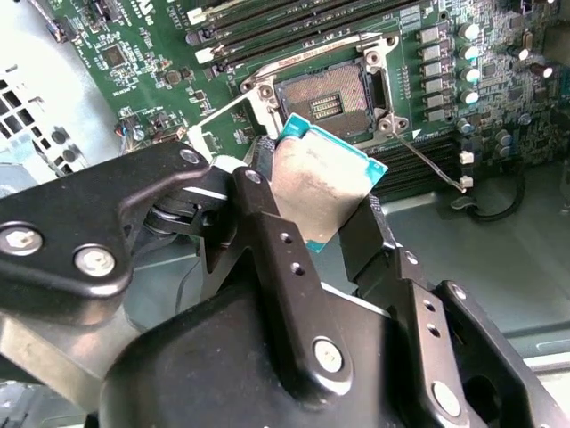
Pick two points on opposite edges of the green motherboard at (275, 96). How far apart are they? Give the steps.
True size ≈ 30.7 cm
Opposite edges: (104, 96), (560, 96)
Size in pixels = 560 - 104 = 456 px
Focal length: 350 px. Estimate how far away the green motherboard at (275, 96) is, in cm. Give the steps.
Depth = focal length * true size / size in pixels = 350 * 30.7 / 456 = 23.6 cm
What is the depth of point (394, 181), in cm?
27.1
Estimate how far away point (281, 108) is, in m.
0.236
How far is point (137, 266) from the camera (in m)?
0.330
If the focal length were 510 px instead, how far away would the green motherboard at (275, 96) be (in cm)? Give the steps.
Depth = focal length * true size / size in pixels = 510 * 30.7 / 456 = 34.3 cm
